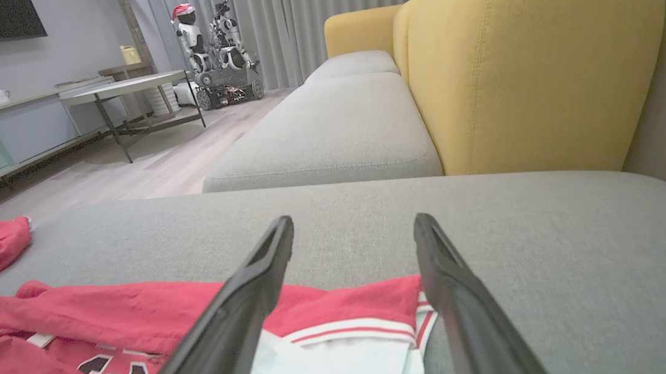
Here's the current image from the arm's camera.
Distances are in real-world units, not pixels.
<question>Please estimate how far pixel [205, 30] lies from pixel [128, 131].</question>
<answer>72 inches.</answer>
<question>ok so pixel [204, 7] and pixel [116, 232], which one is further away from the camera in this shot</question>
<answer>Pixel [204, 7].</answer>
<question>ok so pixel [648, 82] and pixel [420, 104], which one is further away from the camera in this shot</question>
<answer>Pixel [420, 104].</answer>
